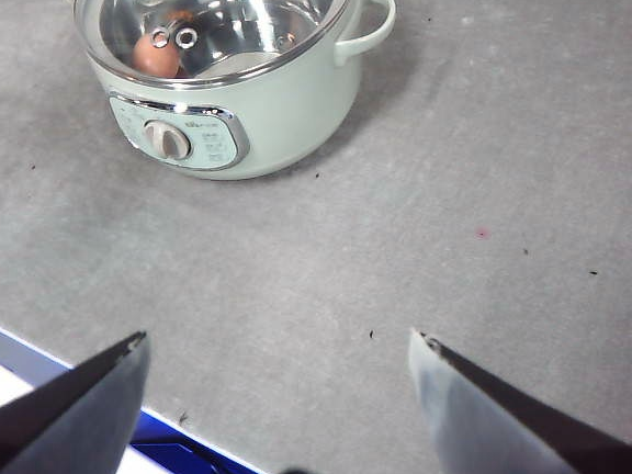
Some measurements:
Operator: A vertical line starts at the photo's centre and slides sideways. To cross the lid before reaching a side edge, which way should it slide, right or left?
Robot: left
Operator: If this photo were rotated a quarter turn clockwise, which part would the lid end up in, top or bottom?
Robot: top
